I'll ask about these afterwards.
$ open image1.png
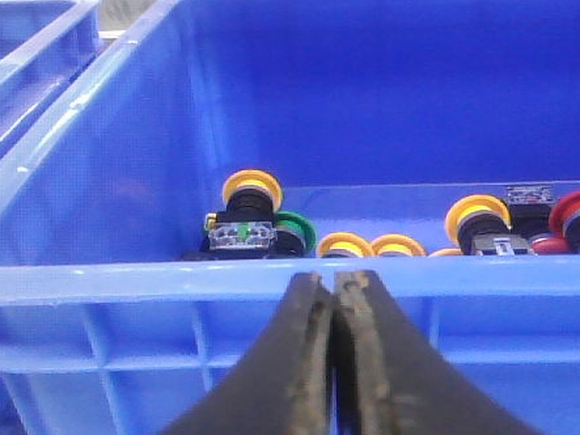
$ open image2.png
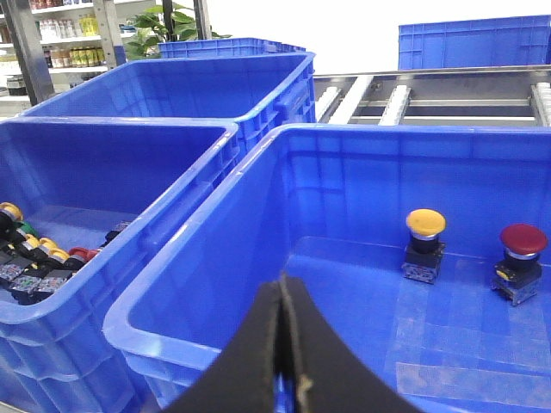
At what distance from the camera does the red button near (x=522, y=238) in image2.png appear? Depth: 0.379 m.
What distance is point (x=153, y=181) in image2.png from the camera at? Somewhere near 0.589 m.
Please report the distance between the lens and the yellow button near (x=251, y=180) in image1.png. It's roughly 0.428 m from the lens.
